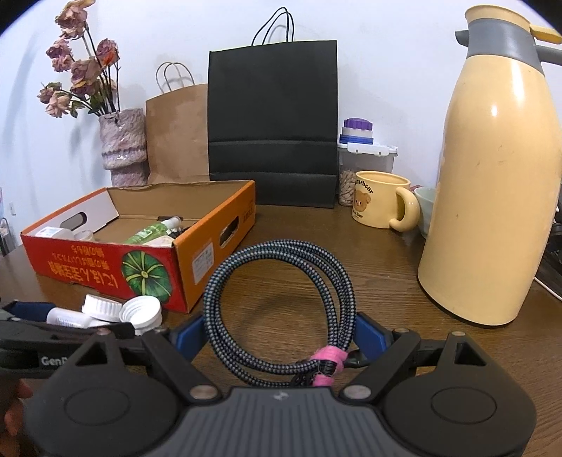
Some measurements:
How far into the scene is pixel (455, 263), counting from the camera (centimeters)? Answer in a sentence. From the look of it, pixel (455, 263) is 20.0 centimetres from the camera.
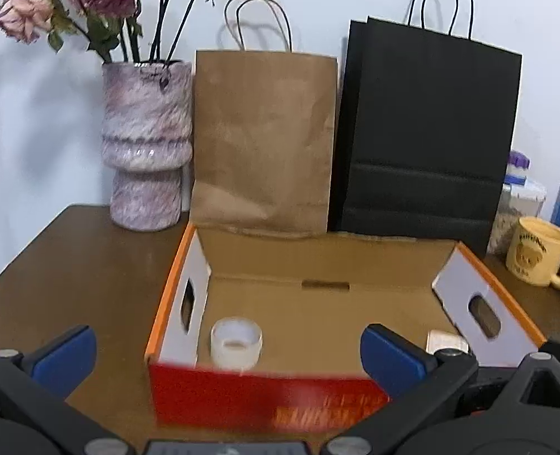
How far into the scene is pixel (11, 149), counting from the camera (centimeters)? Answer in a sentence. From the look of it, pixel (11, 149) is 62.0 centimetres from the camera.
